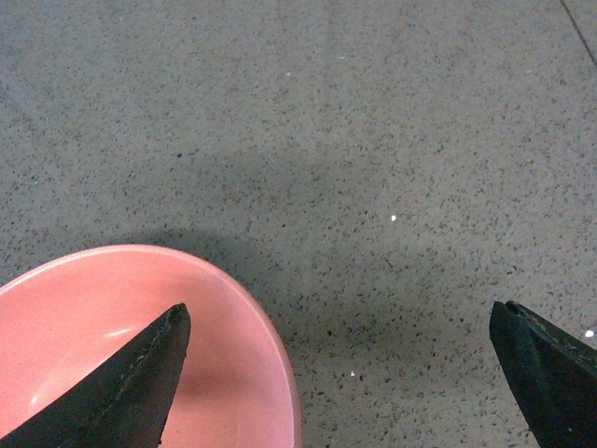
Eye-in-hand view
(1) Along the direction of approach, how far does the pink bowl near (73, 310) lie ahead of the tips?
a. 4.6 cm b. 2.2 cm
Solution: a
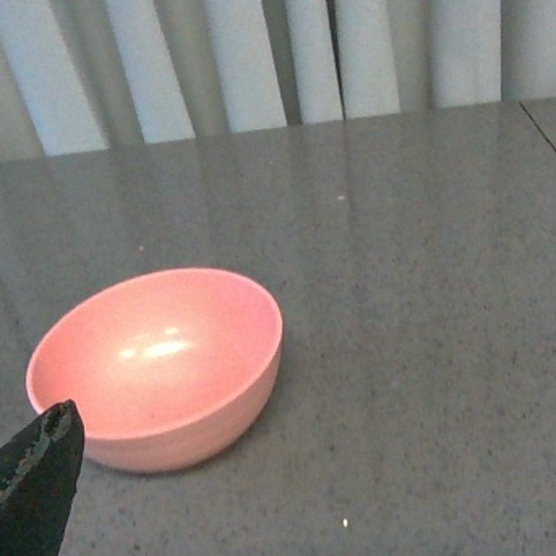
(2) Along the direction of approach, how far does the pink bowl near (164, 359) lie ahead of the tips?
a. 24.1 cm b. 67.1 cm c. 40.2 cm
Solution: a
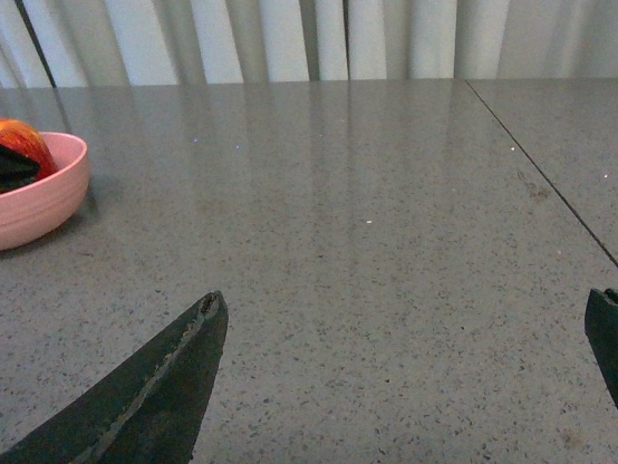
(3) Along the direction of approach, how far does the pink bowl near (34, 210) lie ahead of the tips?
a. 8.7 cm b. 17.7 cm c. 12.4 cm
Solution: b
